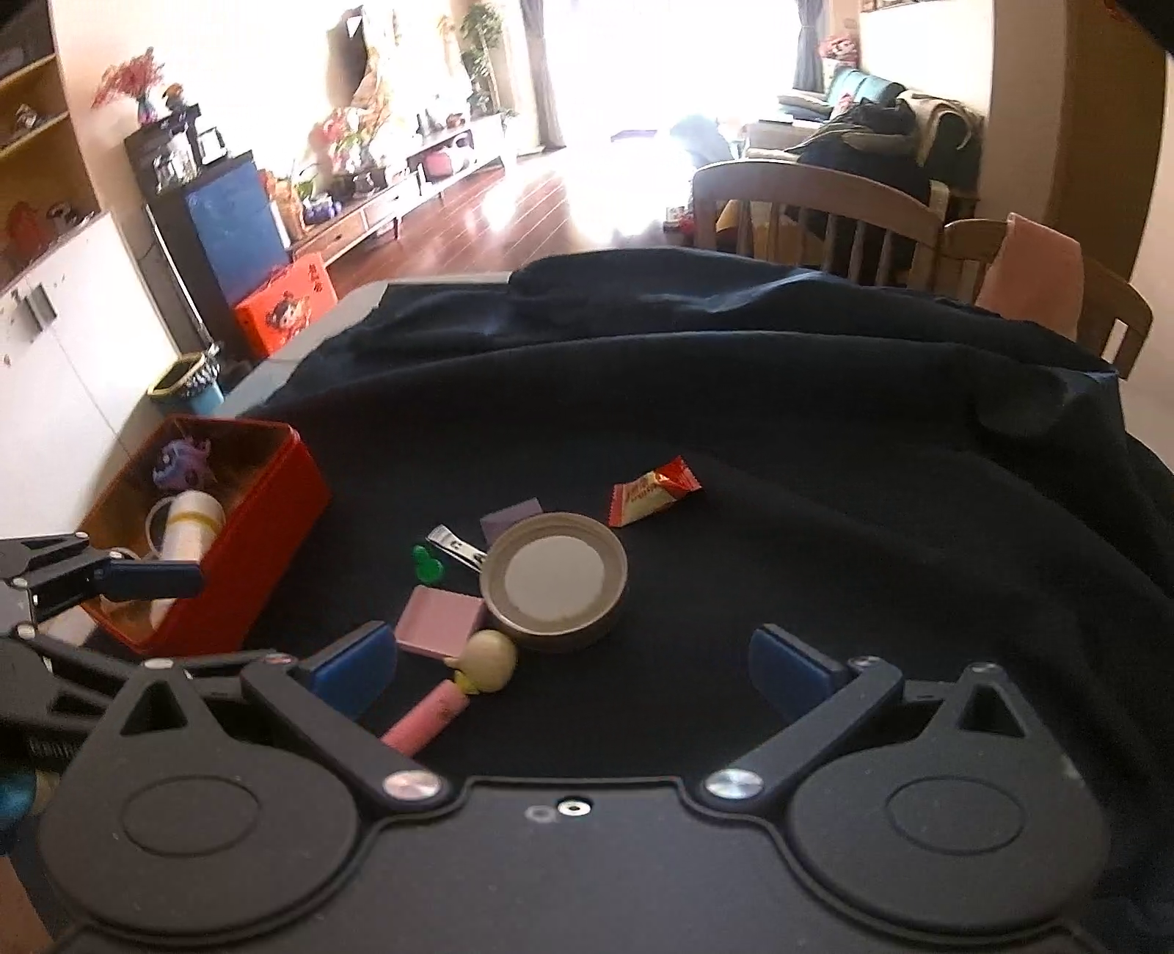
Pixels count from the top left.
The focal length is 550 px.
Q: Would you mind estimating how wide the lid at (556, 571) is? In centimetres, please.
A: Around 7.6 centimetres
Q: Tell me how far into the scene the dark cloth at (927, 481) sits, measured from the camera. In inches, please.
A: Around 11.6 inches
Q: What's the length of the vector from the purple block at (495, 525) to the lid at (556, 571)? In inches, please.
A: Around 2.2 inches
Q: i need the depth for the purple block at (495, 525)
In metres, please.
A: Around 0.319 metres
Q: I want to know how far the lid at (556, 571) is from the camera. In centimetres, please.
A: Around 28.5 centimetres
